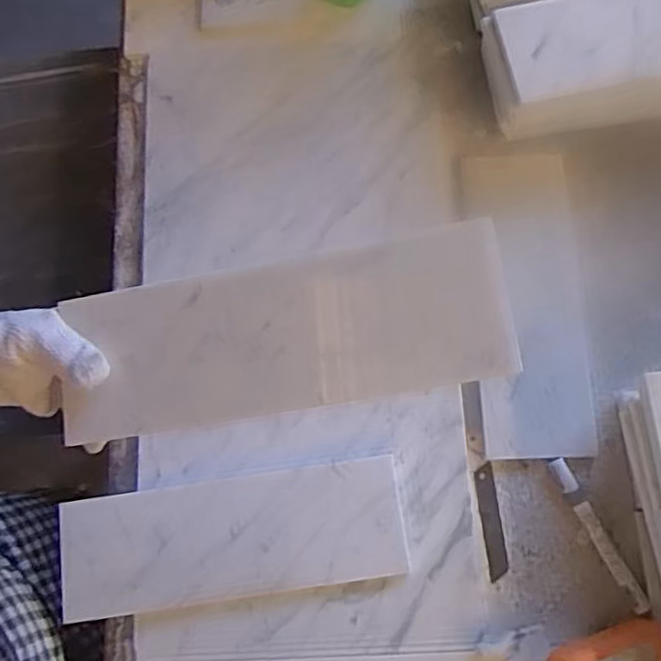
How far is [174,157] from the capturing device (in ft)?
2.205

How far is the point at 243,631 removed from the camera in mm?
564

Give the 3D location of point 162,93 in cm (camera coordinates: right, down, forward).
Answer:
(-18.1, -25.5, 69.2)

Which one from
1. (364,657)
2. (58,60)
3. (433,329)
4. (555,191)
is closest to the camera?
(433,329)

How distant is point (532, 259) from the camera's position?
632 millimetres

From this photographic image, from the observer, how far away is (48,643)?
1.780ft

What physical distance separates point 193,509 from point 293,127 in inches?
15.55

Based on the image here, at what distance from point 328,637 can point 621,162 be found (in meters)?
0.539

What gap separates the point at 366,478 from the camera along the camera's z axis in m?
0.586

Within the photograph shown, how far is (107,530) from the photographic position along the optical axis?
0.579 meters

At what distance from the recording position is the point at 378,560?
569 mm

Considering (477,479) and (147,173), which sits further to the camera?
(147,173)

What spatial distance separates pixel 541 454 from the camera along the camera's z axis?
592mm

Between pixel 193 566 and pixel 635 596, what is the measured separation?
0.385m

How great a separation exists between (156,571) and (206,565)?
0.150 ft

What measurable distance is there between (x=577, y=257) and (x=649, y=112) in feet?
0.551

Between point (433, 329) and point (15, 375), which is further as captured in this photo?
point (15, 375)

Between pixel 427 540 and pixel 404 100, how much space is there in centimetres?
44.1

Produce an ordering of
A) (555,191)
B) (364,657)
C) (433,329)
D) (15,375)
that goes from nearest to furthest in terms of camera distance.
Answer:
(433,329), (15,375), (364,657), (555,191)

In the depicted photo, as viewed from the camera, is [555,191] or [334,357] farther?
[555,191]

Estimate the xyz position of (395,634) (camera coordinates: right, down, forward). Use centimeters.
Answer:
(5.7, 26.5, 56.0)

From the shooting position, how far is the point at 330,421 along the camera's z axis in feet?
1.972

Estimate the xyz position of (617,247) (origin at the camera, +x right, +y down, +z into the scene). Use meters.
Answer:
(0.283, -0.082, 0.634)
